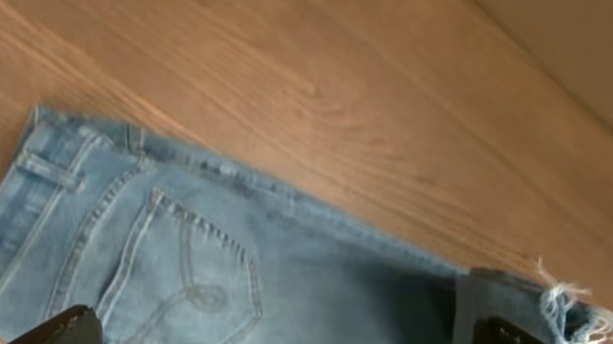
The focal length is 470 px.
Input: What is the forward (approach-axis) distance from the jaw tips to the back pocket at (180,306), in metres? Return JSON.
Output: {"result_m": 0.250}
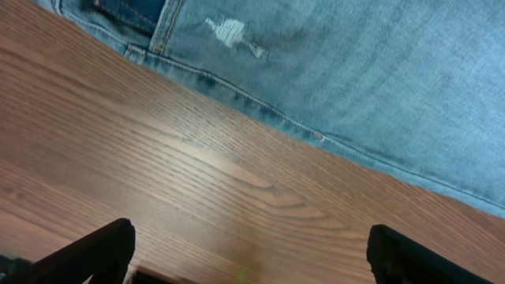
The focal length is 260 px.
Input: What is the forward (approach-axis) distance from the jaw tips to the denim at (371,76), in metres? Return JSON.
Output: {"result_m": 0.127}
